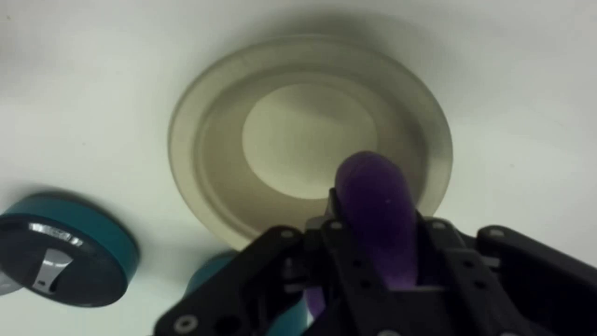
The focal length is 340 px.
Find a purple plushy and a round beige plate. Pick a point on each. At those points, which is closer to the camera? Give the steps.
Purple plushy: pixel (371, 187), depth ≈ 14.7 cm
Round beige plate: pixel (305, 101), depth ≈ 20.5 cm
Comparison: 14.7 < 20.5
Closer to the camera: purple plushy
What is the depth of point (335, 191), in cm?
15.9
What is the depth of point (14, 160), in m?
0.256
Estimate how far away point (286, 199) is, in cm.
24.5
